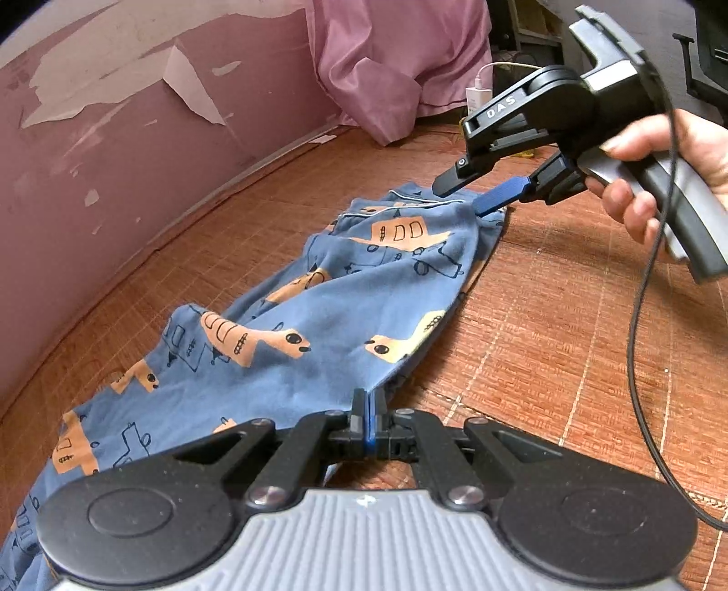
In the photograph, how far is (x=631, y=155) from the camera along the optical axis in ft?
0.403

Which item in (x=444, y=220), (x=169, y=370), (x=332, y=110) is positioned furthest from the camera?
(x=332, y=110)

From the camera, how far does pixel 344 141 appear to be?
0.576 meters

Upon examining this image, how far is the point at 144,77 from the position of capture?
35.5 cm

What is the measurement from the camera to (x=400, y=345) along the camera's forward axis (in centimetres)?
19.7

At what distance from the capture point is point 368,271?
0.235 m

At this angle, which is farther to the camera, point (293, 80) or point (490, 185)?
point (293, 80)

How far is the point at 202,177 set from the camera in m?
0.518

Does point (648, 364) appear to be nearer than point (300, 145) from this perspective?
Yes

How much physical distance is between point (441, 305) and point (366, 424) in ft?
0.404

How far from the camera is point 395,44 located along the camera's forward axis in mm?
484

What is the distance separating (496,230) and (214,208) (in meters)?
0.416

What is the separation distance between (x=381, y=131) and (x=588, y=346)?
46.1 centimetres

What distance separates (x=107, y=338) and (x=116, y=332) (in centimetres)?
1.6

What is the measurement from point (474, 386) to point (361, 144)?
0.500 metres

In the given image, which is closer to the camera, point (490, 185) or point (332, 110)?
point (490, 185)

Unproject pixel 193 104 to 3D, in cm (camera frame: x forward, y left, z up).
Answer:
(44.6, 30.3, 36.7)

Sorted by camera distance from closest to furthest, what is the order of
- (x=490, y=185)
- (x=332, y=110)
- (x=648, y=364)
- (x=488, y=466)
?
1. (x=488, y=466)
2. (x=648, y=364)
3. (x=490, y=185)
4. (x=332, y=110)

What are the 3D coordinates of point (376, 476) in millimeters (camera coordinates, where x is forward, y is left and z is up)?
(152, -5, -80)

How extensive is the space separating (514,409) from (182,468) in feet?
0.514

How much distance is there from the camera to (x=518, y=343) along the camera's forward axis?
0.628ft

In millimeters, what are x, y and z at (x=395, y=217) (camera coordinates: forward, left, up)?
(285, -25, 84)

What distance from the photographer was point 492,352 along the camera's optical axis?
192mm
